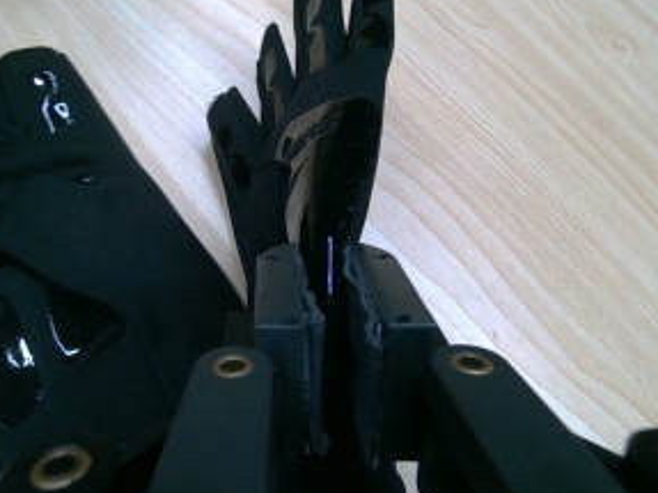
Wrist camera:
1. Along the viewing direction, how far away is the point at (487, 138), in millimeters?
The depth is 260 mm.
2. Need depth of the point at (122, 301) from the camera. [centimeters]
Maybe 17.2 cm.
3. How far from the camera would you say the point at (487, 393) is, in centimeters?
It's 6.7 cm away.
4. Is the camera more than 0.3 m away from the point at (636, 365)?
no
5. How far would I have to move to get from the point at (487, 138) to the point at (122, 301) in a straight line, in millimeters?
About 191 mm apart.
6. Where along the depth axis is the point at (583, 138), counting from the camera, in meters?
Around 0.278 m.
